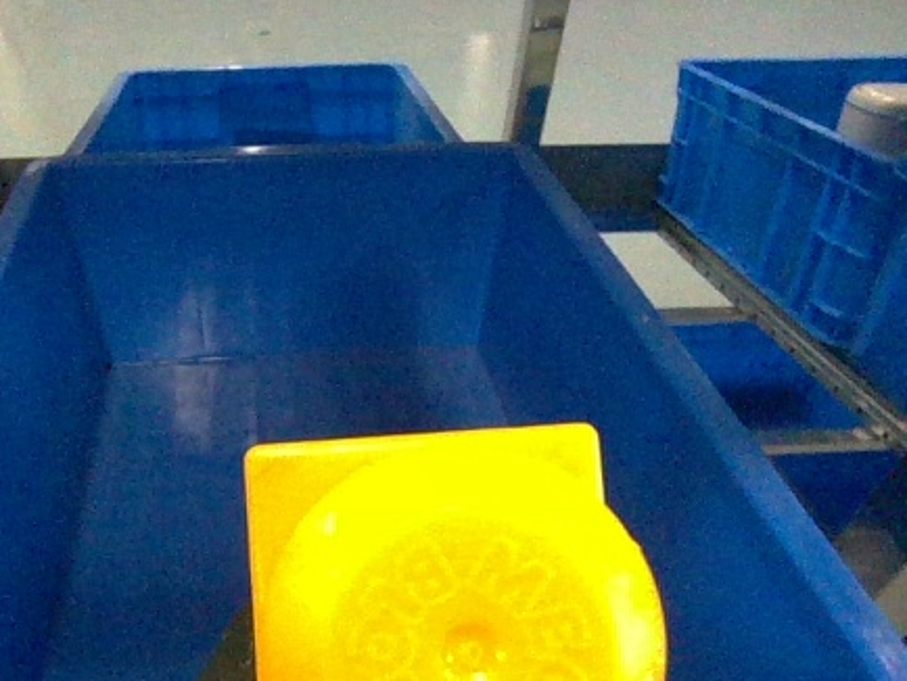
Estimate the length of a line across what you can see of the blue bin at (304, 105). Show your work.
Actual size ≈ 33.0 cm
Edges: (98, 112), (432, 102)
Size in pixels = √((432 - 98)² + (112 - 102)²) = 334 px
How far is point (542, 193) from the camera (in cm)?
54.4
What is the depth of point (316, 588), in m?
0.06
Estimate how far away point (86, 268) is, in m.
0.63
